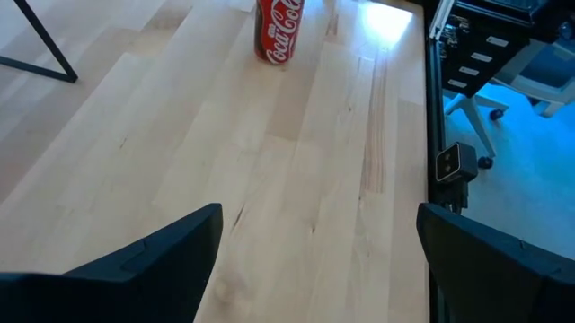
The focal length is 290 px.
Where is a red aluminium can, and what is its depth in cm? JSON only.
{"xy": [274, 41], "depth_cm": 42.9}
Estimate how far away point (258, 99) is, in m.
0.423
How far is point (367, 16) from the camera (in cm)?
56.8
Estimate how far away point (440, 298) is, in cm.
32.3
